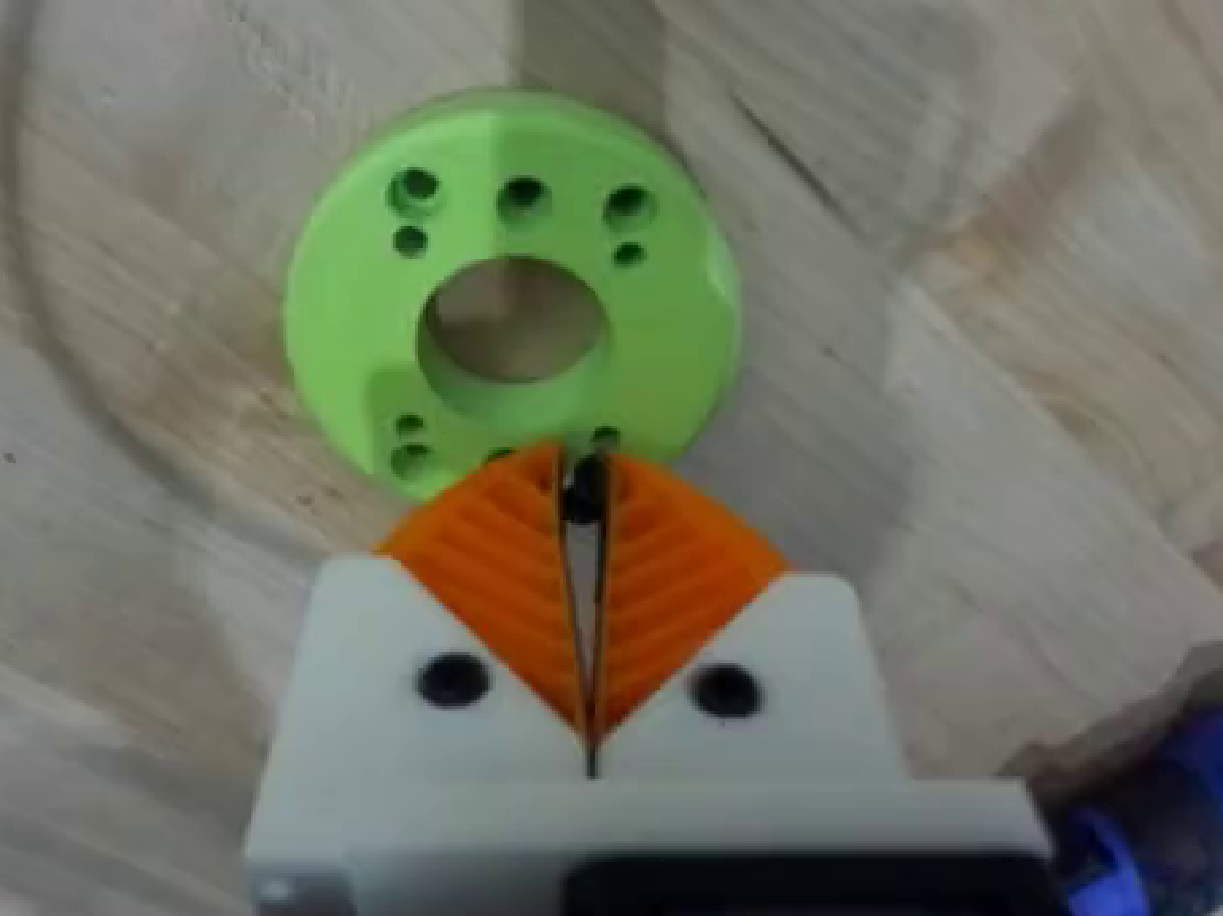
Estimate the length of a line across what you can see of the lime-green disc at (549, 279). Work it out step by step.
Physical span ≈ 8.4 cm
Endpoints: (286, 321), (727, 251)
Span in the image = √((727 - 286)² + (321 - 251)²) = 447 px
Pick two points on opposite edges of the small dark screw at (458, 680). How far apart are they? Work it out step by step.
Physical span ≈ 1.0 cm
Endpoints: (418, 680), (488, 680)
Span in the image = 488 - 418 = 70 px
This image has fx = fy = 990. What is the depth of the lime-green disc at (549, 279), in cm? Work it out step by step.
Distance from the camera = focal length · physical span / span in the image = 990 · 8.4 / 447 = 18.6 cm
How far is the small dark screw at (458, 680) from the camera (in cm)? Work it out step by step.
Distance from the camera = focal length · physical span / span in the image = 990 · 1.0 / 70 = 14.1 cm
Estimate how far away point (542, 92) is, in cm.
18.4
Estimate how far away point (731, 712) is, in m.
0.134
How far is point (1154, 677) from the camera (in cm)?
27.4
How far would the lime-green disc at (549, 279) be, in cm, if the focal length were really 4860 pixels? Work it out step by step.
Distance from the camera = focal length · physical span / span in the image = 4860 · 8.4 / 447 = 91.3 cm
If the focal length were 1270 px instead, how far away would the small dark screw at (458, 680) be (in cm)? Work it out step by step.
Distance from the camera = focal length · physical span / span in the image = 1270 · 1.0 / 70 = 18.1 cm
